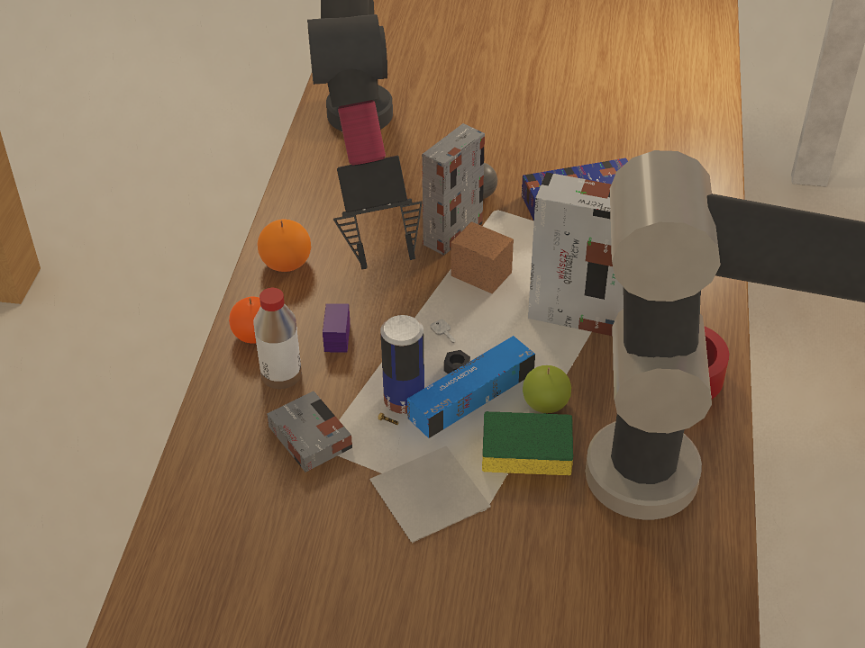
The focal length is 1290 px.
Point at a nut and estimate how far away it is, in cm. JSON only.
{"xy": [453, 359], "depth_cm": 171.6}
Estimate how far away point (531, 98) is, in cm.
216.3
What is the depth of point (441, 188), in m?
1.793
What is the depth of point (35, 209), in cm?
337.3
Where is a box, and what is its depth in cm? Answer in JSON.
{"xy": [481, 257], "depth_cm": 178.4}
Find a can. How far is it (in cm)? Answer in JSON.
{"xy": [402, 361], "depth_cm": 158.3}
